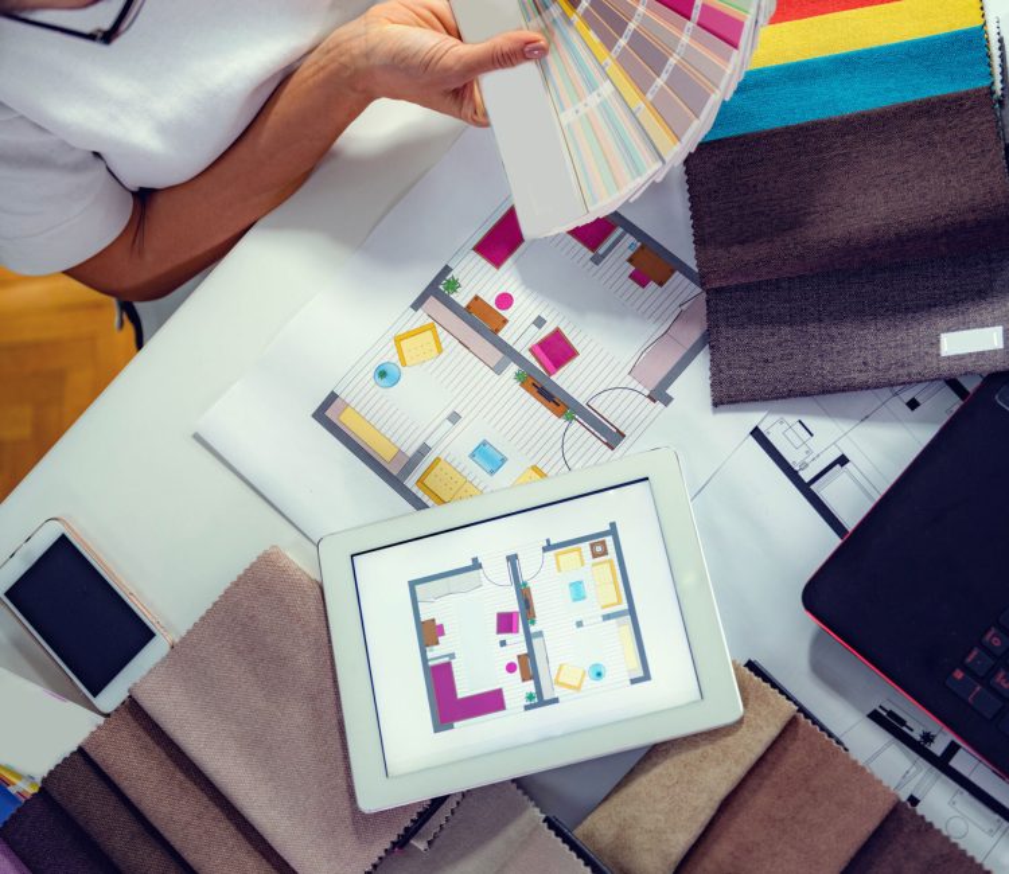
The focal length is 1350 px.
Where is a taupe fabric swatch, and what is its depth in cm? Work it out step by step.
Location: (489, 839)
Opposite edges: (376, 869), (553, 834)
Size in the image = sqrt((553 - 376)**2 + (869 - 834)**2) = 180 px
Real size ~ 11.7 cm
Depth = focal length * real size / size in the image = 1350 * 11.7 / 180 = 87.7 cm
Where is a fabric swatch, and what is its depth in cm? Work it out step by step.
Location: (856, 82)
Opposite edges: (719, 114), (985, 53)
Size in the image = sqrt((985 - 719)**2 + (114 - 53)**2) = 273 px
Real size ~ 18.0 cm
Depth = focal length * real size / size in the image = 1350 * 18.0 / 273 = 89.0 cm
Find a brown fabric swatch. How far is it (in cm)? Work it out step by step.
Location: (271, 718)
Opposite edges: (219, 600), (335, 869)
Size in the image = sqrt((335 - 219)**2 + (869 - 600)**2) = 293 px
Real size ~ 18.9 cm
Depth = focal length * real size / size in the image = 1350 * 18.9 / 293 = 87.1 cm
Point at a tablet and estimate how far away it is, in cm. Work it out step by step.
Location: (525, 631)
Opposite edges: (343, 687), (706, 574)
Size in the image = sqrt((706 - 343)**2 + (687 - 574)**2) = 380 px
Real size ~ 23.6 cm
Depth = focal length * real size / size in the image = 1350 * 23.6 / 380 = 83.8 cm
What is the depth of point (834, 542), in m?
0.898
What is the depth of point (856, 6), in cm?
90.0
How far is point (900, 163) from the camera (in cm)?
87.1
